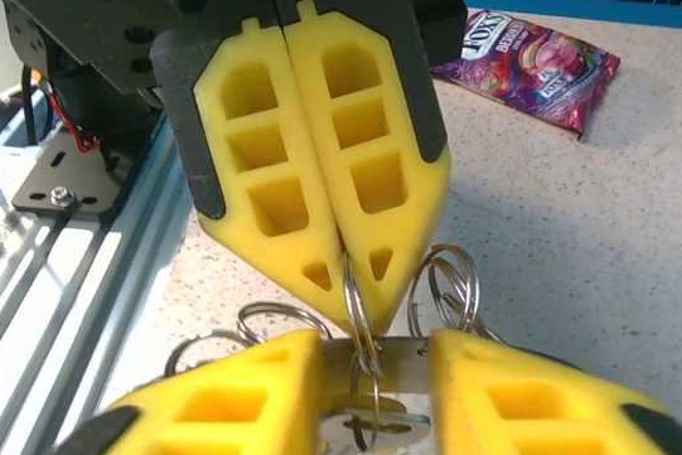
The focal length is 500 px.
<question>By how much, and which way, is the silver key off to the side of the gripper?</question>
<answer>Probably 6 millimetres right.</answer>
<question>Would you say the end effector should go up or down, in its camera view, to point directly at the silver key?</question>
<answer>That's a move down.</answer>
